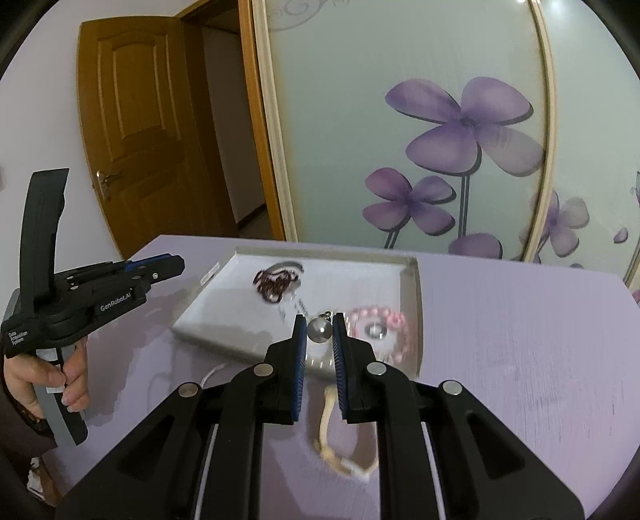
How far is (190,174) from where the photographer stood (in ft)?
4.803

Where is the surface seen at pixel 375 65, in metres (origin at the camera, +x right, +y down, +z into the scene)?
(0.143, -0.502, 0.479)

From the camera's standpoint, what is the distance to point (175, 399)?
54 millimetres

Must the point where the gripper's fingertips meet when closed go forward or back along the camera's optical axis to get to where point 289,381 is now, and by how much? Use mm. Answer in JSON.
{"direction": "back", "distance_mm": 58}

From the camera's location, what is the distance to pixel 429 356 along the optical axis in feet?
0.738

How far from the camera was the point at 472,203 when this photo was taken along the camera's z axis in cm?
60.2

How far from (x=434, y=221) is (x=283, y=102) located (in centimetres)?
56.8

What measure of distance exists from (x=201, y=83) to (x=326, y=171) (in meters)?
1.521

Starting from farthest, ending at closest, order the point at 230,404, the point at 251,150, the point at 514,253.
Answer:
the point at 251,150, the point at 514,253, the point at 230,404

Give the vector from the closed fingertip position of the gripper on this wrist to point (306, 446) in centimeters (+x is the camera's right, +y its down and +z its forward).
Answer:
(-1.2, 12.1, 3.5)

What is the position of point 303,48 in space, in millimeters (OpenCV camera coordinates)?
(-43, -585, 493)

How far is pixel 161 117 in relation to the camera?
1.106 meters

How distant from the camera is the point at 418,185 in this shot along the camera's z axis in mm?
634

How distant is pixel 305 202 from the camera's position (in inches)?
30.72

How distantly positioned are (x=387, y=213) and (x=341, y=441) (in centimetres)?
64.7

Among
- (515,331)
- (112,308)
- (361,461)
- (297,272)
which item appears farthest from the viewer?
(297,272)

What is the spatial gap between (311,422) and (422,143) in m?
0.656

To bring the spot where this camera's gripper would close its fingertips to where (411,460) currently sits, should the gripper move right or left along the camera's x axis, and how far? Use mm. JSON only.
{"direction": "right", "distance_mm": 19}

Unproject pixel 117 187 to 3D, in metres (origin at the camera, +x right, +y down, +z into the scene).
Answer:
(-1.095, -0.393, 0.958)

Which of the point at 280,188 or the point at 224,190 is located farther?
the point at 224,190

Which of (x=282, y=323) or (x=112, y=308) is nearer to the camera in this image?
(x=112, y=308)

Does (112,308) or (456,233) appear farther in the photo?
(456,233)

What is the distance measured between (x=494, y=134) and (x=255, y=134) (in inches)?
27.05

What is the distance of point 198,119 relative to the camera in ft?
4.628

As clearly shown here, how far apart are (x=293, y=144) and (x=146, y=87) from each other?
47.68 inches

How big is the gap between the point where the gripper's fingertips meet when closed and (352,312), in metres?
0.164

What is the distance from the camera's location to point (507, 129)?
1.457 ft
